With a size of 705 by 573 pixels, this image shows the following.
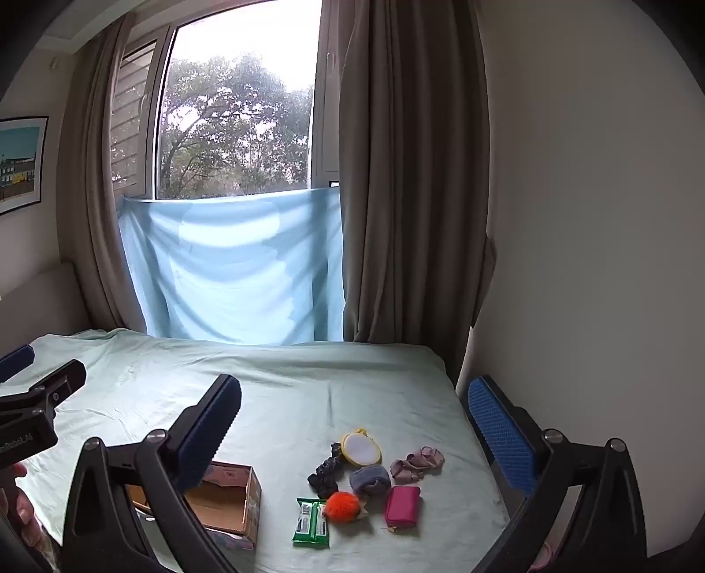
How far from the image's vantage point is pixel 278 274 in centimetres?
118.4

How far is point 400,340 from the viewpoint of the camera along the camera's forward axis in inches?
45.07

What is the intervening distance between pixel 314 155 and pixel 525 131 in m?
0.83

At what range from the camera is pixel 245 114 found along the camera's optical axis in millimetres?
944

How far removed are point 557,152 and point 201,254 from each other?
1428 millimetres

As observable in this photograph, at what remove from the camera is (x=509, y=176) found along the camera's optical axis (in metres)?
0.74

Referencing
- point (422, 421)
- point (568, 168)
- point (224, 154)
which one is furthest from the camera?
point (224, 154)

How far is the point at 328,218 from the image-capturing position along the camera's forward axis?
1.11m

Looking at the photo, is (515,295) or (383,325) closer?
(515,295)

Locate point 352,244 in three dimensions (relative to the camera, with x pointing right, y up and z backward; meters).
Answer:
(-0.003, 0.202, -0.936)

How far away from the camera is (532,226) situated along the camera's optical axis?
0.66 m

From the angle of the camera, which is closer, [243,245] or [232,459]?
[232,459]

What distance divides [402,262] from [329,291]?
15.13 inches

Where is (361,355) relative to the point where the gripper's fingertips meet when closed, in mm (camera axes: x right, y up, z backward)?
(28, -158, -845)

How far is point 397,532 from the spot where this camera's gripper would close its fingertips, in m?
0.54

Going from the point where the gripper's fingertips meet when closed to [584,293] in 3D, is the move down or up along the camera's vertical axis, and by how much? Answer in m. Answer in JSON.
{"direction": "up", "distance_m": 0.057}

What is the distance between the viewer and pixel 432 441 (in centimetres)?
65.3

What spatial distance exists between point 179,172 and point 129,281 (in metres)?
0.62

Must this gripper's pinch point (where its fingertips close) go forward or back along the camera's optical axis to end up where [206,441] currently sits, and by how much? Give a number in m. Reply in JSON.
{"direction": "back", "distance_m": 0.053}

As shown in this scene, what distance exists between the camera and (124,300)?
1044mm

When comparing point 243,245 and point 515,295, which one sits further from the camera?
point 243,245

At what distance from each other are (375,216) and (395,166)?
19.5cm

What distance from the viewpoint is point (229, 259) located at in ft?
3.75

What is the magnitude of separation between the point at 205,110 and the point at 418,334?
146.1 cm

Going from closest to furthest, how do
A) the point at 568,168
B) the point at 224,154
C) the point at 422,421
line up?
the point at 568,168 → the point at 422,421 → the point at 224,154

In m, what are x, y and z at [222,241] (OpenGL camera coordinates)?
(-0.593, 0.276, -1.111)

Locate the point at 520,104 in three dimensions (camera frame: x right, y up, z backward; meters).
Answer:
(0.542, 0.638, -0.570)
